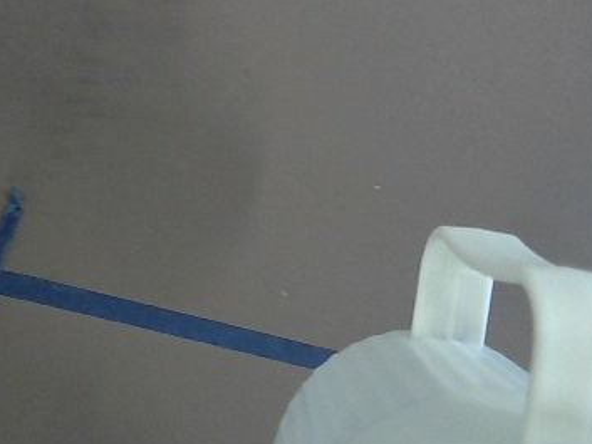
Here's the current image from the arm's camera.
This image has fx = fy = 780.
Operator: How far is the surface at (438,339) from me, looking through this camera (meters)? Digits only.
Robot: 0.207
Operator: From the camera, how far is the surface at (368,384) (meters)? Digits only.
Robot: 0.172
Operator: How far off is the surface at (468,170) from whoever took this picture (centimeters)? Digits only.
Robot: 35.5
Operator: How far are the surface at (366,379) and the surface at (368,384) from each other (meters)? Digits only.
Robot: 0.003
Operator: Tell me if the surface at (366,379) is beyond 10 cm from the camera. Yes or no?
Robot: yes
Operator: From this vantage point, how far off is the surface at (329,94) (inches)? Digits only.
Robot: 13.3
